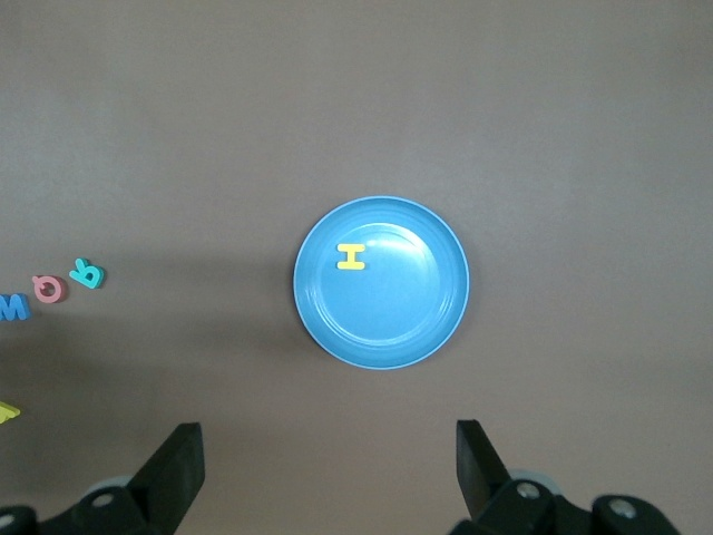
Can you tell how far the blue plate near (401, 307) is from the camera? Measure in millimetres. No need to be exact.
504 mm
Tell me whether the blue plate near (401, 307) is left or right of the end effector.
right
